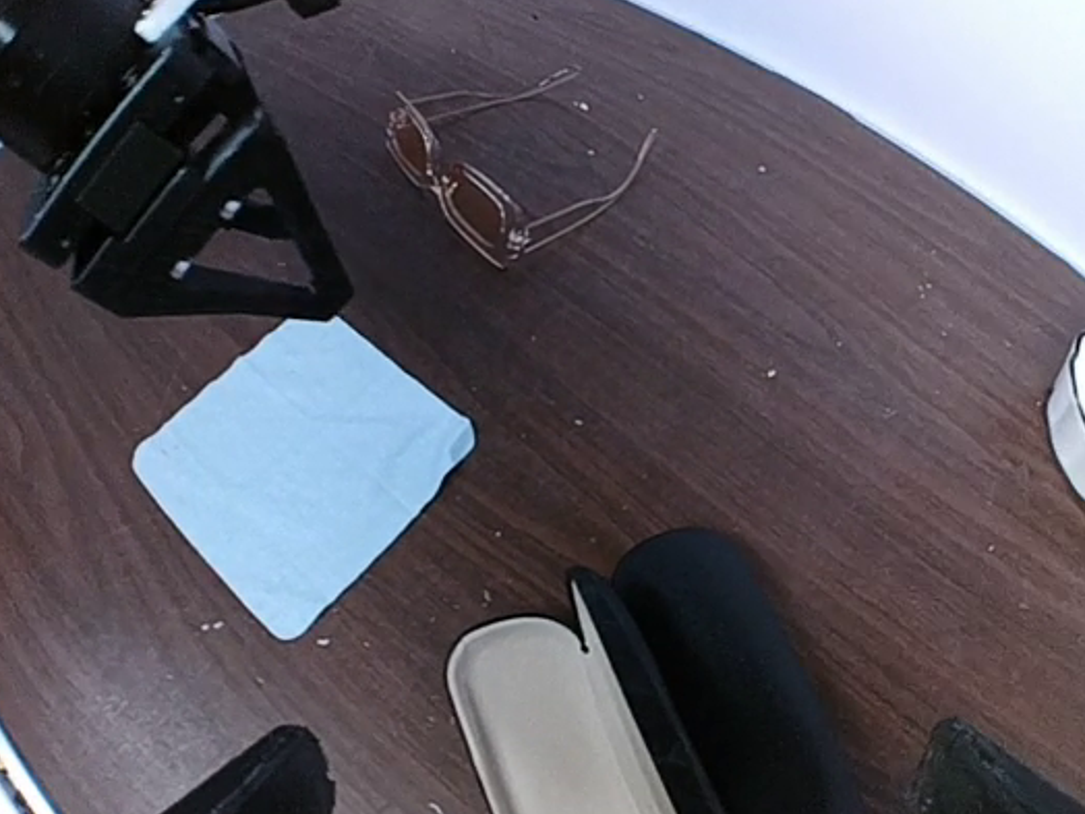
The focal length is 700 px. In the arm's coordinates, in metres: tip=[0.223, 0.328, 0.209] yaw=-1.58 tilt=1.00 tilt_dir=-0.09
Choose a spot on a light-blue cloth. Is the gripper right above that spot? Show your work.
Light-blue cloth: pixel (295, 469)
Spot straight below the gripper: (558, 796)
Gap right in the picture ~ -0.131 m
Gap up in the picture ~ 0.141 m
Picture right, in the arm's axes = (cos(yaw), sin(yaw)) = (cos(-1.58), sin(-1.58)) = (-0.009, -1.000)
Picture up, in the arm's axes = (-sin(yaw), cos(yaw)) = (1.000, -0.009)
Move = gap right * picture right + gap up * picture up = -0.131 * (-0.009, -1.000) + 0.141 * (1.000, -0.009) = (0.142, 0.130) m
Target = tip + move = (0.223, 0.328) + (0.142, 0.130) = (0.365, 0.458) m
Distance to move = sqrt(0.142**2 + 0.130**2) = 0.193 m
Lined up (within 0.02 m)? 0.193 >= 0.02, so no
